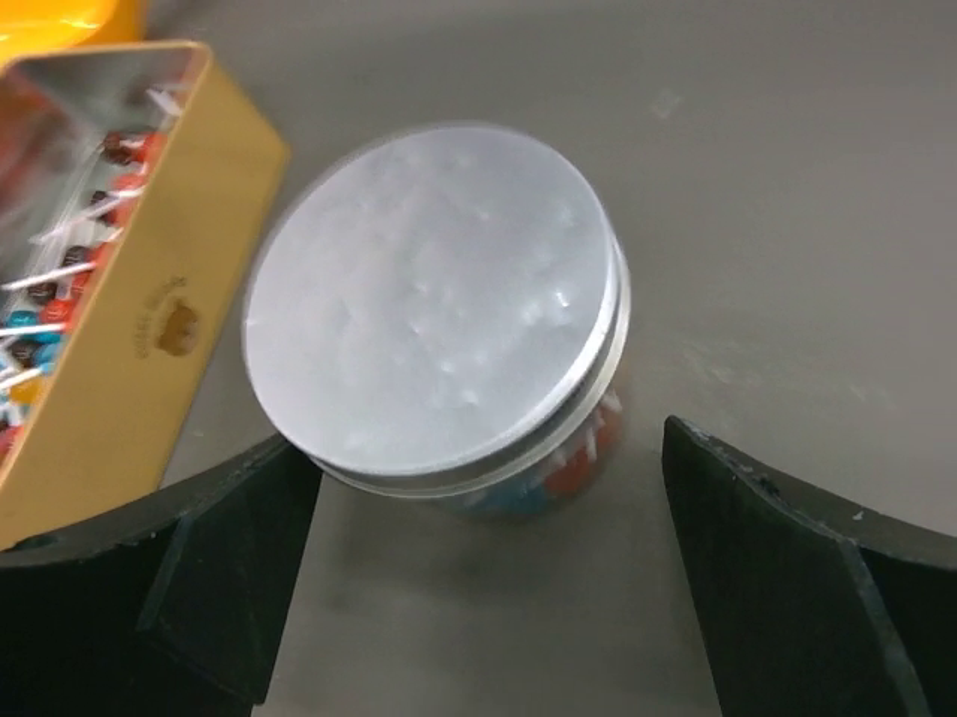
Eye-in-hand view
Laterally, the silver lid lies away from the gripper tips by 0.4 inches to the left.
